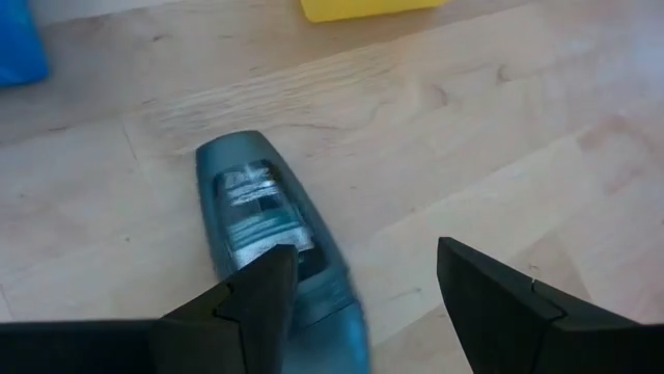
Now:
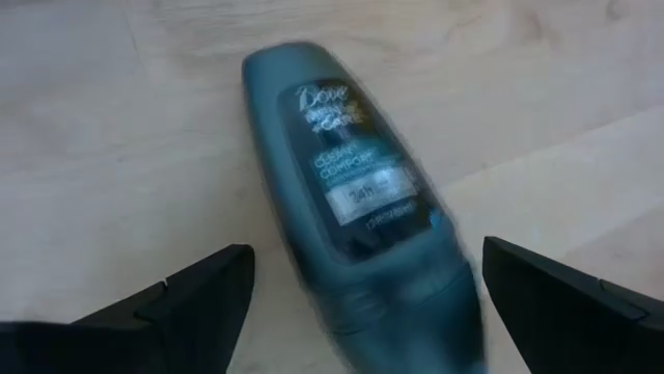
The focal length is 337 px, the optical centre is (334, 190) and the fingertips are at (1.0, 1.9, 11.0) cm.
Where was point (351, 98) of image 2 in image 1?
[271, 175]
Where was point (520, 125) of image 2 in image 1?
[436, 174]
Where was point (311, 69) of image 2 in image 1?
[246, 154]
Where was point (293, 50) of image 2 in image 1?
[234, 139]
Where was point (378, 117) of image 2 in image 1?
[296, 188]
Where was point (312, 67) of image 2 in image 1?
[247, 152]
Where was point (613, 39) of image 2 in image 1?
[506, 98]
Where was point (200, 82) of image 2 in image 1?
[177, 174]
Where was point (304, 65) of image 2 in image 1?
[240, 152]
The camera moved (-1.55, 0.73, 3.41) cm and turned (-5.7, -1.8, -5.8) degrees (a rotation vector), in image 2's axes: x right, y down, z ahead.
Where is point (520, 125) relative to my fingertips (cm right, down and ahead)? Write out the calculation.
In image 1: (436, 174)
Lens distortion: small
With the camera's turn undone = (436, 174) rotated by (5.7, 1.8, 5.8) degrees = (451, 151)
Shift in x = 451 - 520 = -69 px
Pixels from centre = 451 - 334 = 117 px
Depth = (focal length * move right - pixels from centre * move ahead) / shift = (337 * (-1.55) - 117 * 3.41) / (-69) = (-522.35 - 398.97) / (-69) = -921.32 / (-69) = 13.4 cm
Right of the camera = (x - centre x) * depth / focal length = (520 - 334) * 13.4 / 337 = 7.4 cm
Down from the camera = (y - centre y) * depth / focal length = (125 - 190) * 13.4 / 337 = -2.6 cm
Offset = (right, down, depth) - fingertips = (7.4, -2.6, 13.4) - (1.0, 1.9, 11.0) = (6.4, -4.5, 2.4) cm
Between the fingers? no
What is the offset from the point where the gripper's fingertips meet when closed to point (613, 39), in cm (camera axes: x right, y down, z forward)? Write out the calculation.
In image 1: (506, 98)
Lens distortion: small
With the camera's turn undone = (506, 98) rotated by (5.7, 1.8, 5.8) degrees = (536, 79)
Shift in x = 536 - 613 = -77 px
Pixels from centre = 536 - 334 = 202 px
Depth = (focal length * move right - pixels from centre * move ahead) / shift = (337 * (-1.55) - 202 * 3.41) / (-77) = (-522.35 - 688.82) / (-77) = -1211.17 / (-77) = 15.7 cm
Right of the camera ~ 13.2 cm
Down from the camera ~ -7.1 cm
Offset = (right, down, depth) - fingertips = (13.2, -7.1, 15.7) - (1.0, 1.9, 11.0) = (12.2, -9.0, 4.7) cm
Between the fingers? no
